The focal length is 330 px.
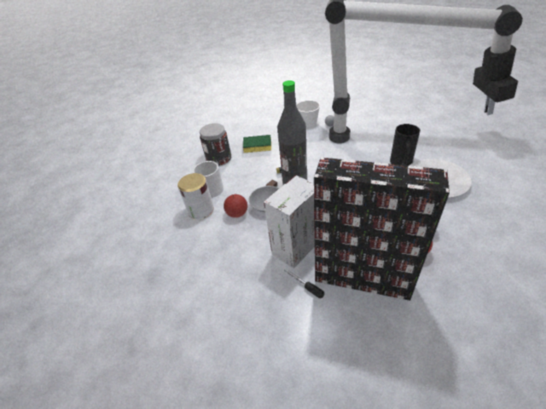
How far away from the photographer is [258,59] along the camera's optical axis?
5.694 feet

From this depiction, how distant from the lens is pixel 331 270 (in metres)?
0.688

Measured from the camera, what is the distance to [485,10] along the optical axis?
787 mm

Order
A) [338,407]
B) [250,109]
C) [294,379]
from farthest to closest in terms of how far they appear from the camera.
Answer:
[250,109] → [294,379] → [338,407]

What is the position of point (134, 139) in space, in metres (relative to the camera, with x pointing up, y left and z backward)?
(0.247, 0.525, -1.259)

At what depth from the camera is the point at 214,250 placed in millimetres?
826

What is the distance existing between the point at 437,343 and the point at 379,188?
1.094ft

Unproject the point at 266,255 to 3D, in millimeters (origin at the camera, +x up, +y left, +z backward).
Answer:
(-122, 15, -801)

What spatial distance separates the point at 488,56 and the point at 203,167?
0.808 m

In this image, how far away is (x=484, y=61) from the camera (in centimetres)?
86.4

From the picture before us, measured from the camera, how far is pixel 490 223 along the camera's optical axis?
80.6 centimetres

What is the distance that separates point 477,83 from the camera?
3.077 ft

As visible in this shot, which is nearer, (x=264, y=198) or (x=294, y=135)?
(x=294, y=135)

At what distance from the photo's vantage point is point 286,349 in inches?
24.93

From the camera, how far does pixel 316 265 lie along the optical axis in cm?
69.1

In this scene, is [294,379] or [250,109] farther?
[250,109]

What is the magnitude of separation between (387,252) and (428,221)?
0.106 metres

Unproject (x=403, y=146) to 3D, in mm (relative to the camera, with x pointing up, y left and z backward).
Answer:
(163, -370, -940)

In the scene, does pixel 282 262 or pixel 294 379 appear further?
pixel 282 262

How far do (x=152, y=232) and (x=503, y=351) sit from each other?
0.818m

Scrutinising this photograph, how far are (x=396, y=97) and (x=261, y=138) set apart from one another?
1.914 feet

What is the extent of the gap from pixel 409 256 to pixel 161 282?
1.772ft

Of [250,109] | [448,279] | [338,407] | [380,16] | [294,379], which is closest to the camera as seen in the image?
[338,407]
